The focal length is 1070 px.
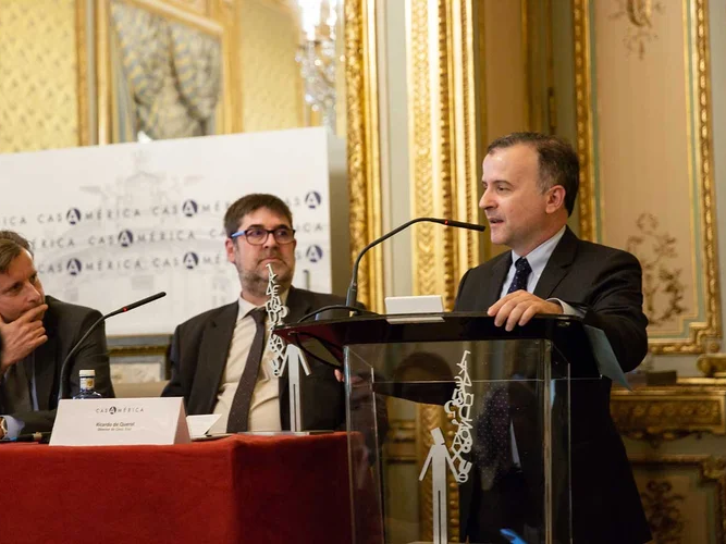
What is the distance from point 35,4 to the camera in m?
5.96

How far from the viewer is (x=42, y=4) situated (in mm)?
6016

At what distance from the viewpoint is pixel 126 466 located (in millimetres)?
2238

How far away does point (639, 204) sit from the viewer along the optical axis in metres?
4.50

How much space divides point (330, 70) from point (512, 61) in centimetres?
146

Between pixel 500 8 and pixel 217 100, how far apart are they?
2505mm

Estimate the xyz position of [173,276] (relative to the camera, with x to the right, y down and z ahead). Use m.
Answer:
(-0.82, 0.02, 4.64)

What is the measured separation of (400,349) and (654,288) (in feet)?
8.88

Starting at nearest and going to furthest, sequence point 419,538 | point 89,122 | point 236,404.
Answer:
point 419,538, point 236,404, point 89,122

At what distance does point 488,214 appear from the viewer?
273 cm

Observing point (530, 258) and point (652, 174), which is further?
point (652, 174)

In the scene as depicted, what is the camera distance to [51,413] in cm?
295

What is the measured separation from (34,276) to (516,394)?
1965 mm

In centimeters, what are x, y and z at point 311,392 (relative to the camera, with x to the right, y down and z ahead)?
(-15, 36, 322)

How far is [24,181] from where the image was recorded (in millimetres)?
4867

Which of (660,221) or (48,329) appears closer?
(48,329)

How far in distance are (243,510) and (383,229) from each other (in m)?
2.07

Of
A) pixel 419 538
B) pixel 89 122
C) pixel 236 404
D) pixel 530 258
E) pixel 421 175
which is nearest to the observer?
pixel 419 538

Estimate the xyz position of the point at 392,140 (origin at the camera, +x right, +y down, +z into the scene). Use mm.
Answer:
(114, -507, 4140)

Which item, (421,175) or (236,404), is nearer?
(236,404)

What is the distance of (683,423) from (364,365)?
2.63 m

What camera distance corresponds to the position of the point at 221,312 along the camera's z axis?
3691mm

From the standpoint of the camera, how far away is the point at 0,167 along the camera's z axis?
193 inches
